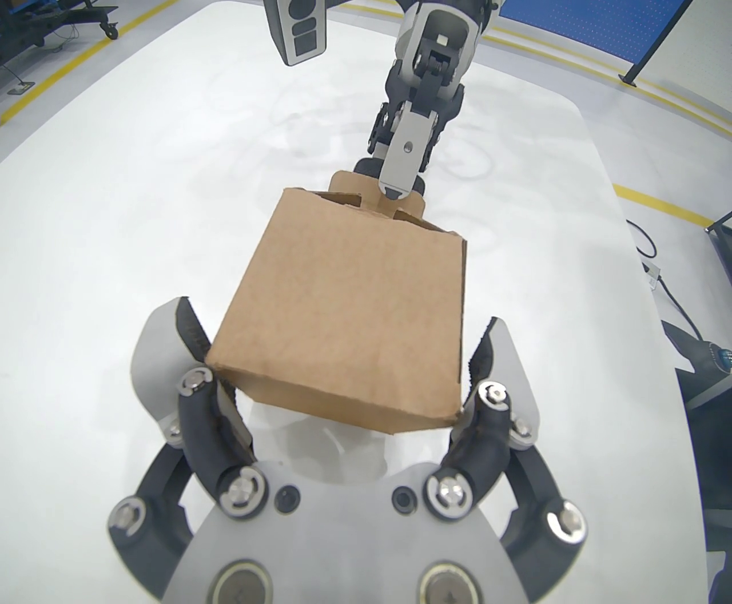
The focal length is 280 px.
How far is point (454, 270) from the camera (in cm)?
11.0
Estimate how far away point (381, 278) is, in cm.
10.1
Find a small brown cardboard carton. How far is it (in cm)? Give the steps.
Position in the image: (344, 317)
Edges: (245, 273), (462, 326)
Span in the image = √((462 − 245)² + (326 − 273)²) = 223 px
Actual span ≈ 7.9 cm
Distance from the camera = focal length × actual span / span in the image = 280 × 7.9 / 223 = 9.9 cm
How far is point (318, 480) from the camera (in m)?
0.136
